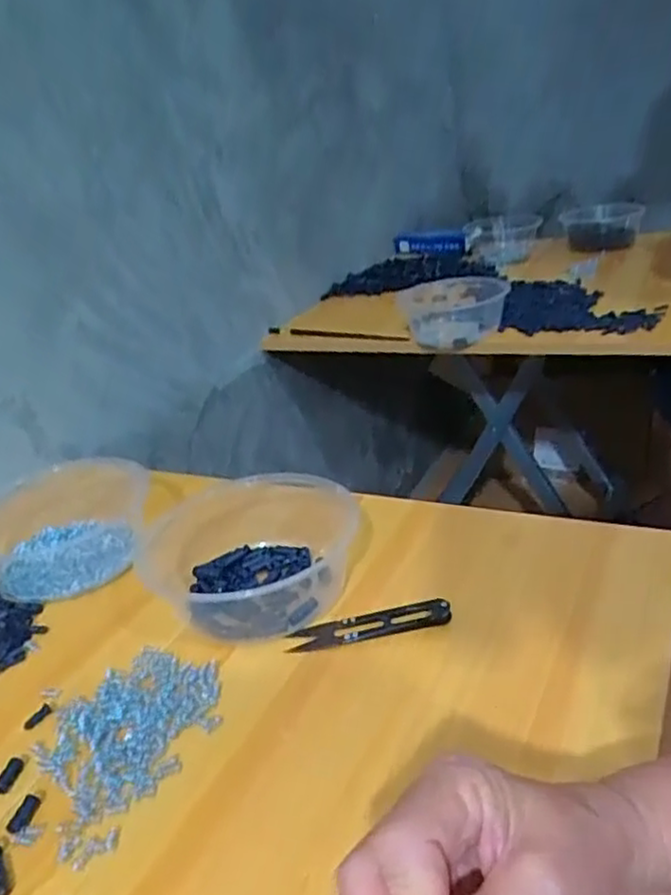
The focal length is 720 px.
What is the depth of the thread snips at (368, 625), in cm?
44.5
